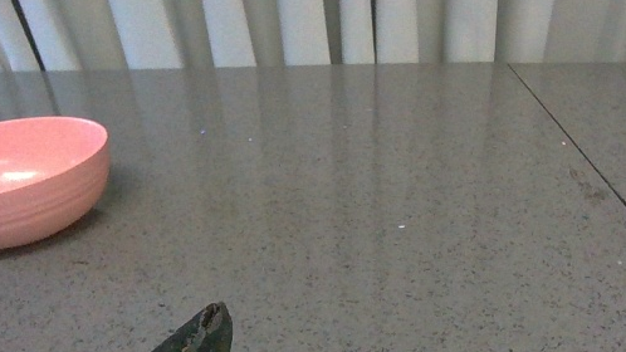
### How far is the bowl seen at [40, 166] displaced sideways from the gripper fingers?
Left by 276 mm

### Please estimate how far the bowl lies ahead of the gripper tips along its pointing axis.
278 mm

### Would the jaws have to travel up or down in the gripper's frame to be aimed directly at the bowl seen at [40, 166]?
Down

